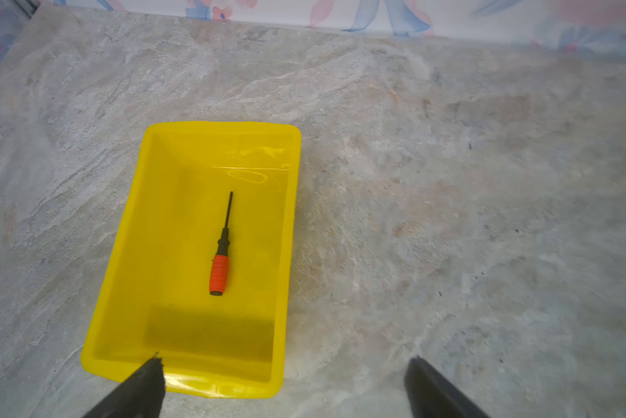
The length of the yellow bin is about 0.256 meters.
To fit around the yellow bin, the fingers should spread 0.175 meters.
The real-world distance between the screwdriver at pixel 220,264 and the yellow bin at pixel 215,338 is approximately 0.078 meters.
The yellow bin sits 0.289 meters from the camera.
